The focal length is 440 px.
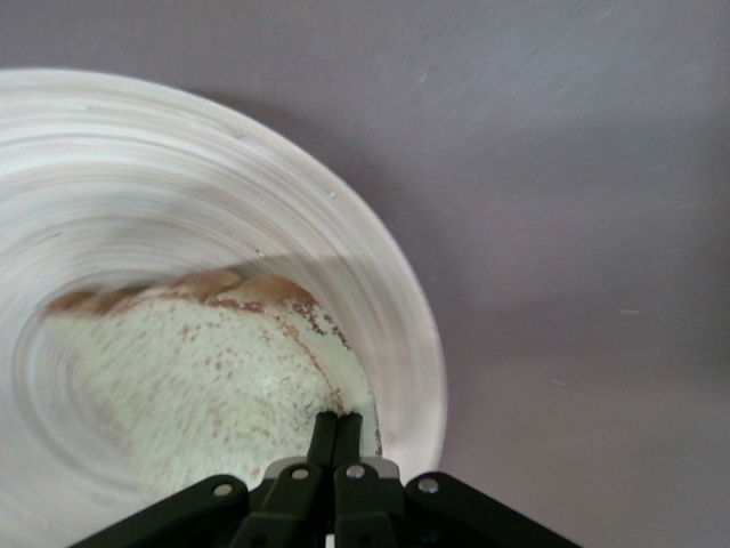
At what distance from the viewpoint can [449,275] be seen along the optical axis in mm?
239

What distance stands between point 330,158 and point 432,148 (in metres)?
0.05

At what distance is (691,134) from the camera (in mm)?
226

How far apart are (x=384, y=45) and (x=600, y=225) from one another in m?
0.15

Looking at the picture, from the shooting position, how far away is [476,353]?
253mm

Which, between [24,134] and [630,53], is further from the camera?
[630,53]

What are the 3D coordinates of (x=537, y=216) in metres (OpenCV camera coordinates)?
(0.090, -0.031, 0.233)

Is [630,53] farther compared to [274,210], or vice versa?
[630,53]

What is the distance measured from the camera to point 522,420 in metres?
0.27

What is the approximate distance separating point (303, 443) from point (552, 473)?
0.20 m

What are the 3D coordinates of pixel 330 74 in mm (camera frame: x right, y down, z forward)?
(-18, -95, 207)

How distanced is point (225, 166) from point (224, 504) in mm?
130

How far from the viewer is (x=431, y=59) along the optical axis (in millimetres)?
208

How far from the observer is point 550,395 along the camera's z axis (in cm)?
26.4

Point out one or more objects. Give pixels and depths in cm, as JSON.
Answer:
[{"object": "bread", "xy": [195, 365], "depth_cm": 17.1}, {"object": "plate", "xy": [388, 297], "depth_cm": 20.0}]

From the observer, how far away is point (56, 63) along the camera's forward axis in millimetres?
199

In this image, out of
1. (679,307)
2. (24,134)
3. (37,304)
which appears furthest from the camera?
(679,307)

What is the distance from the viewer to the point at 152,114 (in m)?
0.17
